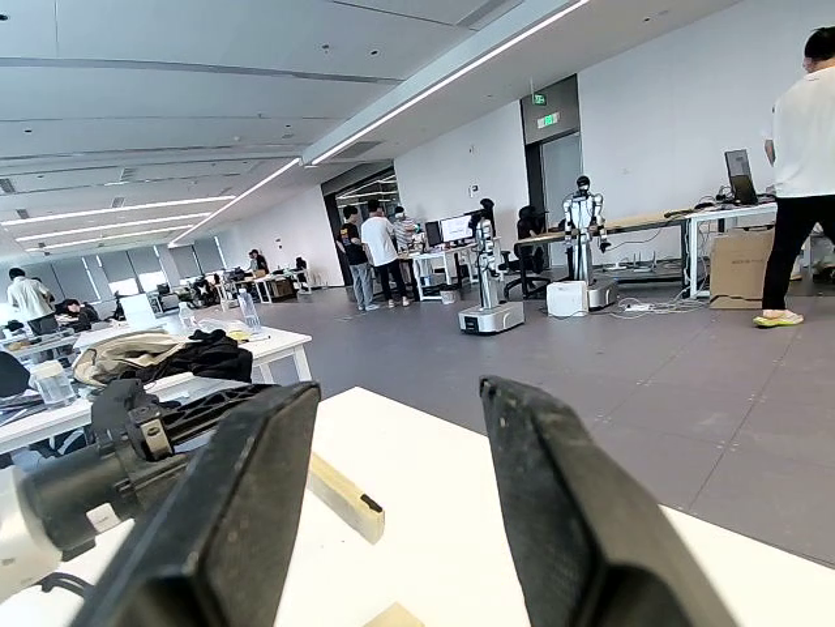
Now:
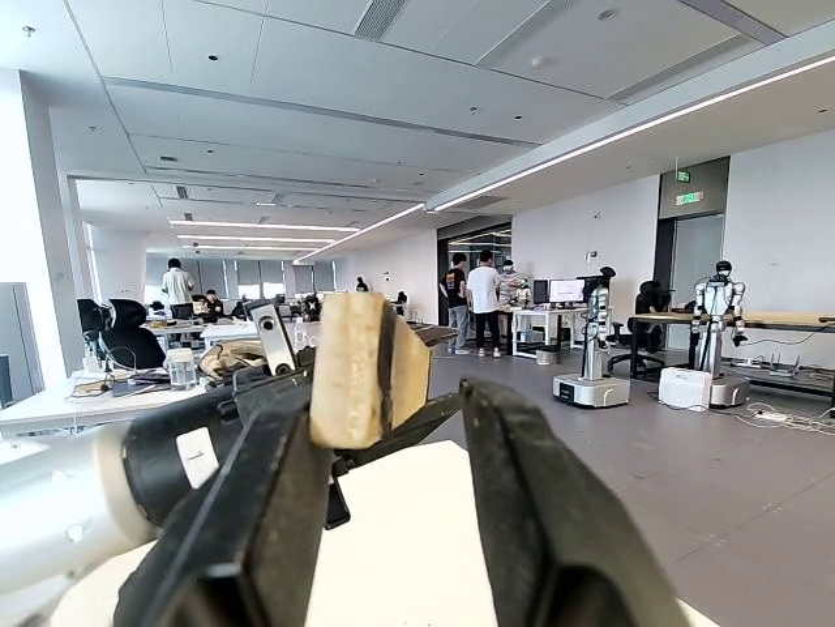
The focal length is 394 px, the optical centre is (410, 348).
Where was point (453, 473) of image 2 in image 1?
[358, 415]
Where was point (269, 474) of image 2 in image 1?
on the gripper
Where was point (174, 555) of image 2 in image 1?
on the gripper
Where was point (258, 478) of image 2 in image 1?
on the gripper
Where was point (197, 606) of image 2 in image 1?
on the gripper
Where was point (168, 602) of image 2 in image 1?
on the gripper
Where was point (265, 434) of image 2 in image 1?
on the gripper
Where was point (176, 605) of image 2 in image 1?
on the gripper
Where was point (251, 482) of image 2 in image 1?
on the gripper
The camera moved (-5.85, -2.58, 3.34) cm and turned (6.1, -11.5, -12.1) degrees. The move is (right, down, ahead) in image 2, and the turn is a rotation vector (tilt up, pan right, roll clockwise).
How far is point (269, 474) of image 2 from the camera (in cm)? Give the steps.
In image 1: it moves with the camera, so can't triangulate
Estimated depth ≈ 6.4 cm
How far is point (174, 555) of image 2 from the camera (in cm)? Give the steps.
In image 1: it moves with the camera, so can't triangulate
Estimated depth ≈ 5.7 cm
